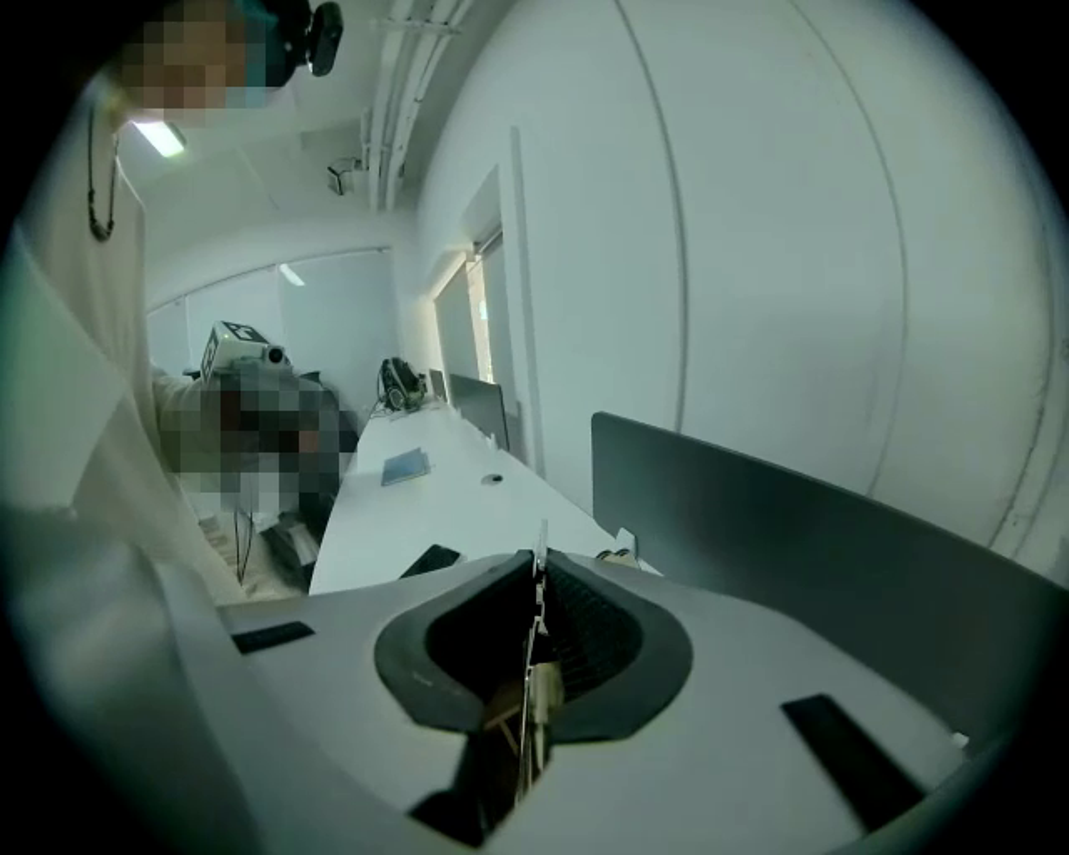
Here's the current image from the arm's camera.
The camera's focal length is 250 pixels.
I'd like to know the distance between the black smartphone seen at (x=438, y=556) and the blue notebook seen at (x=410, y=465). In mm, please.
498 millimetres
